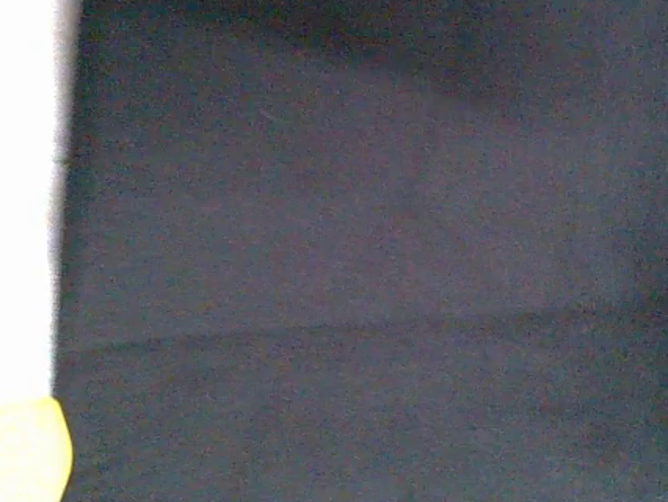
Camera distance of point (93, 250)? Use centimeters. 12.5 centimeters.
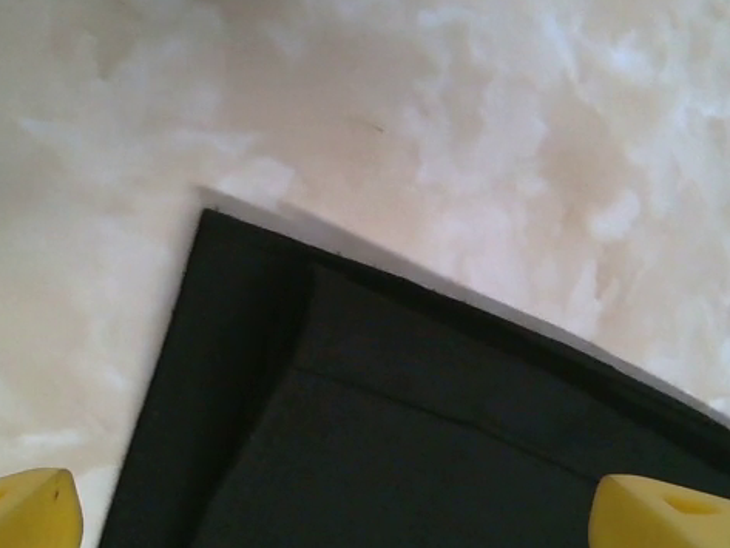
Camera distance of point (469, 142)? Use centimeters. 19.7 centimeters.
